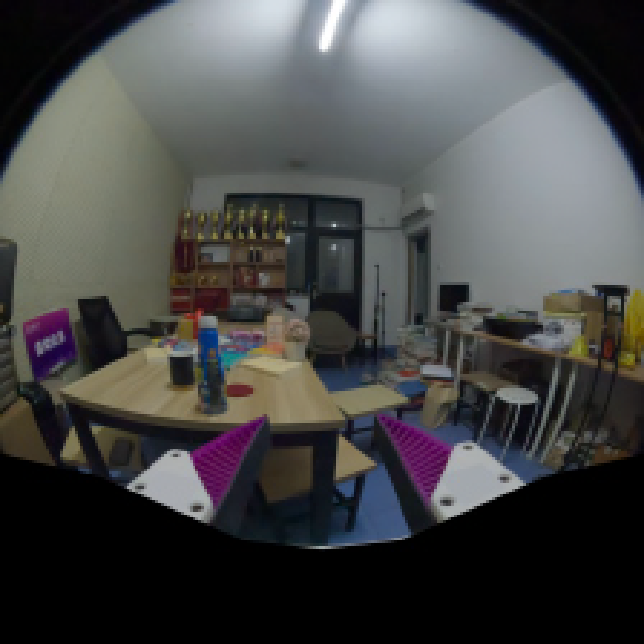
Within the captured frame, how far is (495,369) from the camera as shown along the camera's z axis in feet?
6.843

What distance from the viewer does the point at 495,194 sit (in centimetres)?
179.8

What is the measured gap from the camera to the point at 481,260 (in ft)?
7.316

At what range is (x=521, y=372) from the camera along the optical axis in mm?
1445

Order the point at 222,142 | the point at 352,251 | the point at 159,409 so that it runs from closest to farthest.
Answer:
the point at 159,409, the point at 222,142, the point at 352,251

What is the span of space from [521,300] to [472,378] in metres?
0.840

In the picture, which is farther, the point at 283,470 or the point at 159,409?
the point at 283,470

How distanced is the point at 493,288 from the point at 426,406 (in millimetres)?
1340

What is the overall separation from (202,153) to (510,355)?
4.537 m

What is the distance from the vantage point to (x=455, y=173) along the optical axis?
2.422 meters

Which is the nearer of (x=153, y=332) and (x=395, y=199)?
(x=153, y=332)

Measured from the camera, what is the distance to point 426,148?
8.515ft

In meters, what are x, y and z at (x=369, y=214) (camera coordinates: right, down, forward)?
(0.806, -1.873, 4.101)

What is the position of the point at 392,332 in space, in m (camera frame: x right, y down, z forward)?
(1.236, 0.206, 4.403)

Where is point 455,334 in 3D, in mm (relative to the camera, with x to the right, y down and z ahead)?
(1519, 165, 2608)

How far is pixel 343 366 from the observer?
3.459 metres

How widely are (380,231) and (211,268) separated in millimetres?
2931

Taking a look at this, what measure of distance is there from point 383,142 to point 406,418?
129.92 inches

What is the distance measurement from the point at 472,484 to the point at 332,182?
4.583 m

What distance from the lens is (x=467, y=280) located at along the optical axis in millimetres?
2521

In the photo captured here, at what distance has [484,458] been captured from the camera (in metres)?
0.074

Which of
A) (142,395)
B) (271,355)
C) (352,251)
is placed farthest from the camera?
(352,251)

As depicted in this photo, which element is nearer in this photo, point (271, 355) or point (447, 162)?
point (271, 355)
